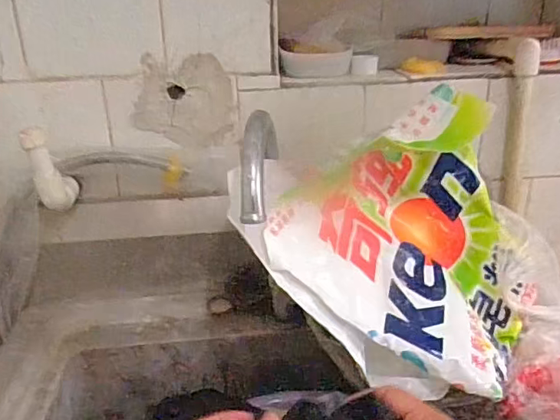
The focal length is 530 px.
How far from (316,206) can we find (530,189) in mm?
332

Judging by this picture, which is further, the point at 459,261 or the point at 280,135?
the point at 280,135

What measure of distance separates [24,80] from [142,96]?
0.129 meters

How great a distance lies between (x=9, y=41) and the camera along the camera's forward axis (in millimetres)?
576

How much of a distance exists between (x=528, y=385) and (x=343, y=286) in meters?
0.199

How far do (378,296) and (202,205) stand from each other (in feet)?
0.813

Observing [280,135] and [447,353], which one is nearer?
[447,353]

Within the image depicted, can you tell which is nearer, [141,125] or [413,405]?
[413,405]

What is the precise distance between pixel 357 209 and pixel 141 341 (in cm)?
29.0

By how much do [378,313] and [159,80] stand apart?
35.1cm

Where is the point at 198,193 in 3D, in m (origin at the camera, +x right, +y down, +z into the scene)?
(-0.099, -0.020, 0.644)

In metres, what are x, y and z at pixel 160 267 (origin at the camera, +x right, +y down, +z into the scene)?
(-0.149, 0.072, 0.660)

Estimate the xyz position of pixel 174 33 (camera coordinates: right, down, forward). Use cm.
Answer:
(-11.6, -19.5, 58.4)

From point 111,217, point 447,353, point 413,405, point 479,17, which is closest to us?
point 413,405

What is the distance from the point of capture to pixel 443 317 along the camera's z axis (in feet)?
1.684

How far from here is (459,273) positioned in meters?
0.577

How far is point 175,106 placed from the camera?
0.613 metres

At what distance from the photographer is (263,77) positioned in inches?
24.01

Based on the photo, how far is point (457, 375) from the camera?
475 millimetres

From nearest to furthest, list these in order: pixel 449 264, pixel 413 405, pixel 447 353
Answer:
1. pixel 413 405
2. pixel 447 353
3. pixel 449 264

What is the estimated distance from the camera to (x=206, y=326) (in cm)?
63.2

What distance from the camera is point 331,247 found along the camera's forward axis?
52.0 cm

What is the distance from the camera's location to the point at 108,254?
0.647 meters
